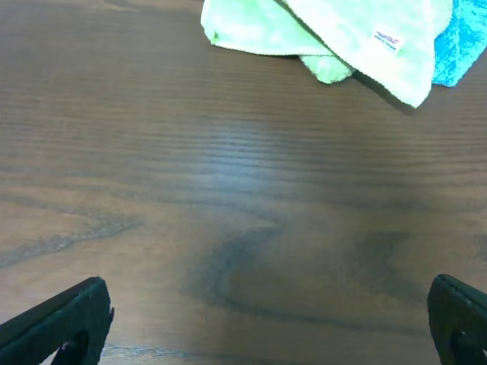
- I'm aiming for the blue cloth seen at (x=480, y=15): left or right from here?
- right
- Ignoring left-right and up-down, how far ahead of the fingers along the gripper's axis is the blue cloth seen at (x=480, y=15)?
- 0.225 m
